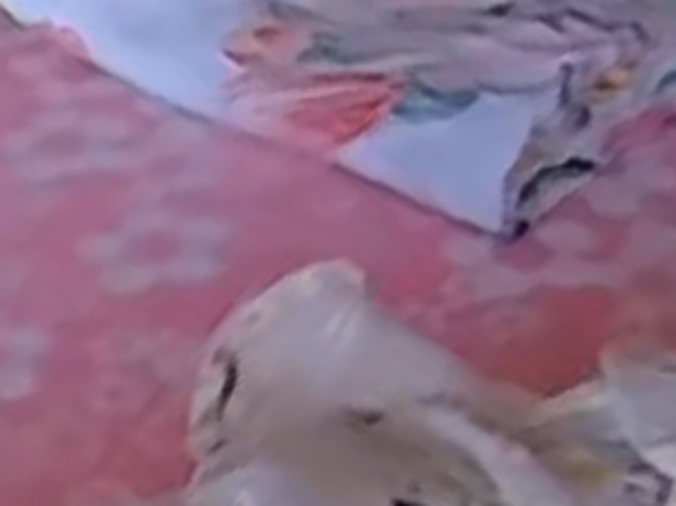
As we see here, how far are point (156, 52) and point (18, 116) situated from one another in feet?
0.17

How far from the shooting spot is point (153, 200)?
61.3cm

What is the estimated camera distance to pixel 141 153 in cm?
63.4

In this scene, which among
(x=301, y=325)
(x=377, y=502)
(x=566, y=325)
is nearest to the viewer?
(x=377, y=502)

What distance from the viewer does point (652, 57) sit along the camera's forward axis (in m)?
0.65

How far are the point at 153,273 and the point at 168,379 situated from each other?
0.209 ft

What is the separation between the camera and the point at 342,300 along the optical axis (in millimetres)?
392

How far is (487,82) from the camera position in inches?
23.81

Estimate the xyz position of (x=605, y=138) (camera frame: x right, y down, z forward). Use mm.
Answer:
(85, -36, 629)

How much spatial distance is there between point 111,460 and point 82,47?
20.5 centimetres

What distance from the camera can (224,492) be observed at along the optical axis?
0.34 metres

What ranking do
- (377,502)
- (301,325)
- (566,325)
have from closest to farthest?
(377,502) < (301,325) < (566,325)

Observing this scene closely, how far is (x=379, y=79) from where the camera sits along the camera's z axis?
61.5cm

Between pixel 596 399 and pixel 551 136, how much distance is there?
251 millimetres

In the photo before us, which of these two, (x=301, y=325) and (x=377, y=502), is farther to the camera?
(x=301, y=325)

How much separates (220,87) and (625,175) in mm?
132

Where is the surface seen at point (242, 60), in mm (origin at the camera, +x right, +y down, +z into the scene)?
(-31, -63, 634)

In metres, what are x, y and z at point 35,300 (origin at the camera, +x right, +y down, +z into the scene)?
(-0.088, 0.014, 0.569)

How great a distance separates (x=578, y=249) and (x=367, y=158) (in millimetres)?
72

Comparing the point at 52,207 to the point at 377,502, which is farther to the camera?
the point at 52,207

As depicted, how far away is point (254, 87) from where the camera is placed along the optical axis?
2.069 feet

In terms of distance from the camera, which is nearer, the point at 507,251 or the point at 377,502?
the point at 377,502

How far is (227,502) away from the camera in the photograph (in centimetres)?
33.2
